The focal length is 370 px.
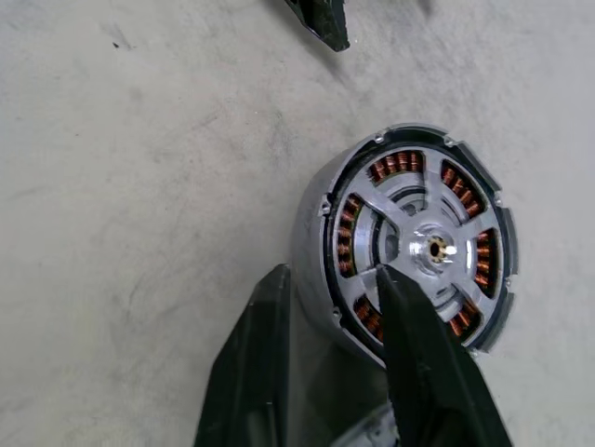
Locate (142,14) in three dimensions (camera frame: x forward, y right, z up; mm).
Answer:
(118, -49, 68)

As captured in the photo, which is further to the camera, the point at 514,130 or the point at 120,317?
the point at 514,130

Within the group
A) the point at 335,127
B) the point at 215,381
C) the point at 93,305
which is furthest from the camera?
the point at 335,127

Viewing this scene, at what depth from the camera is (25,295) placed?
0.092 metres

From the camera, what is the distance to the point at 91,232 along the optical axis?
0.100 meters

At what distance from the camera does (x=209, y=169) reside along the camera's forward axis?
11.7 centimetres

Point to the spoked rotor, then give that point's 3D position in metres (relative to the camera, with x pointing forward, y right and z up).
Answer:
(418, 241), at (0.114, 0.039, -0.006)

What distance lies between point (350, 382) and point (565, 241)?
15.8cm

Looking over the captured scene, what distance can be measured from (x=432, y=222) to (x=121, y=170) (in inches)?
3.81

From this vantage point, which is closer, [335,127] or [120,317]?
[120,317]

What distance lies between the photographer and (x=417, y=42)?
17.1 centimetres

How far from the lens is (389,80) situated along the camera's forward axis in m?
0.158

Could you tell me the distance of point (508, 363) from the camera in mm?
156

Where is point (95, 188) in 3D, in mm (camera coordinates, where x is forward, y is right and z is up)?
(103, -56, 10)

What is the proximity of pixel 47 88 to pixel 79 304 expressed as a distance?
0.062 meters

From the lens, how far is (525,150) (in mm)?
190

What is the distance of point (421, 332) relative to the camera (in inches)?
2.85
